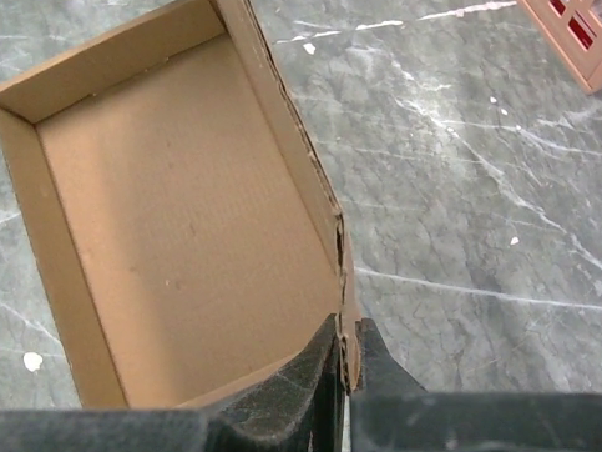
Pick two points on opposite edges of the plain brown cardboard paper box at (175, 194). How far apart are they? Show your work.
Physical size ≈ 20.3 cm
Edges: (124, 26), (236, 390)
Apparent size = √((236 − 124)² + (390 − 26)²) = 381 px
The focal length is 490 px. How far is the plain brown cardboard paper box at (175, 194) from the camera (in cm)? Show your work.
Distance = focal length × physical size / apparent size = 490 × 20.3 / 381 = 26.1 cm
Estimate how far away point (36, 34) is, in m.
0.311
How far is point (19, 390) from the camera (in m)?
0.256
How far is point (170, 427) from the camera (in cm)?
3.3
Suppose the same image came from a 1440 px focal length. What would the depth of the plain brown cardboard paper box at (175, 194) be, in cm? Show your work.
Distance = focal length × physical size / apparent size = 1440 × 20.3 / 381 = 76.7 cm
